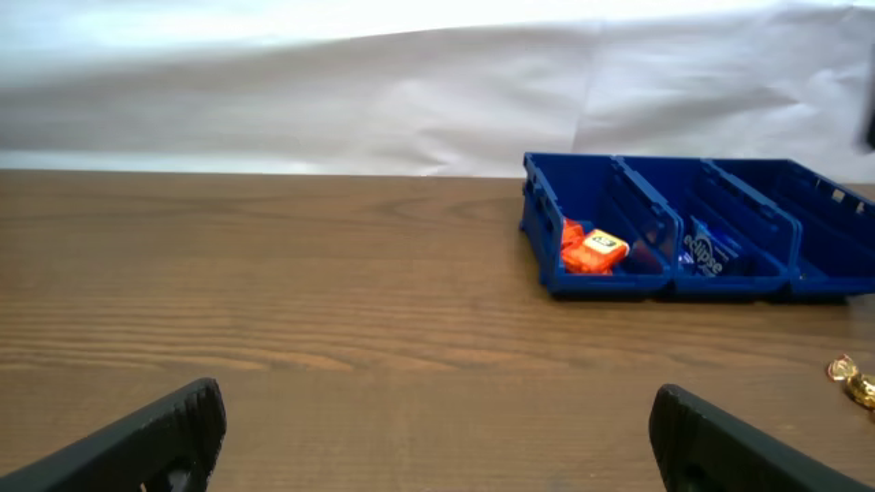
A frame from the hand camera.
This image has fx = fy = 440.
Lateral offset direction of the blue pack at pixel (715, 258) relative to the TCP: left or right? Easy: right.
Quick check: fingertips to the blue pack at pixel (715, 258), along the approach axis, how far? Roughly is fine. Approximately 31 centimeters.
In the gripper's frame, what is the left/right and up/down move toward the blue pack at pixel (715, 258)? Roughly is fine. It's 25 centimeters right and 12 centimeters down.
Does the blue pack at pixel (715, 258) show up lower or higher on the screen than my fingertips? In the picture, the blue pack at pixel (715, 258) appears higher than the fingertips.
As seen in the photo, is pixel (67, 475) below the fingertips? Yes.
